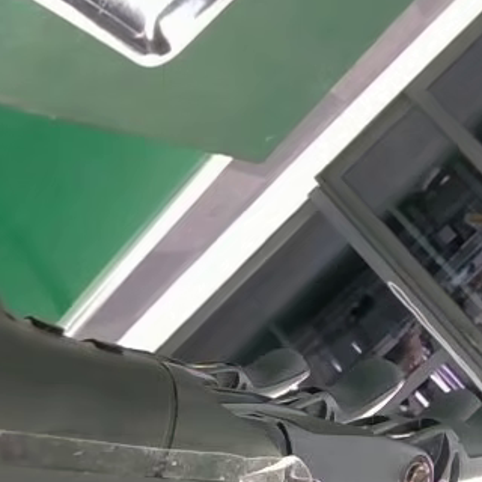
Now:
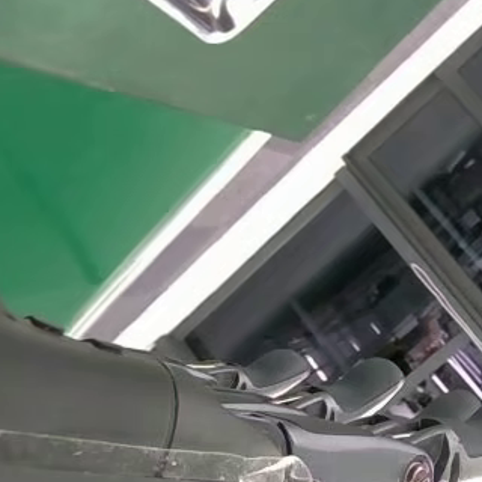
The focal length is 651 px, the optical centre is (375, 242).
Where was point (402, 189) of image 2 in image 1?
[377, 207]
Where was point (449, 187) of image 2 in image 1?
[425, 204]
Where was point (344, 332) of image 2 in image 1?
[324, 353]
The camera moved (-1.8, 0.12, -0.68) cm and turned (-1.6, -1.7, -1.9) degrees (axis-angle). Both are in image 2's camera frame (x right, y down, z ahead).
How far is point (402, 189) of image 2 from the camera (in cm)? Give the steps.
Same point in image 1: (377, 207)
Lens distortion: small
With the camera's turn undone = (377, 207) rotated by (1.6, 1.7, 1.9) degrees = (398, 189)
Parallax in x = 398 - 402 = -4 px, too small to triangulate
Estimated depth ≈ 291.6 cm
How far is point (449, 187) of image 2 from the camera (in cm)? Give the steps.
Same point in image 1: (425, 204)
Lens distortion: small
With the camera's turn undone = (425, 204) rotated by (1.6, 1.7, 1.9) degrees = (446, 188)
Parallax in x = 446 - 449 = -3 px, too small to triangulate
Estimated depth ≈ 287.1 cm
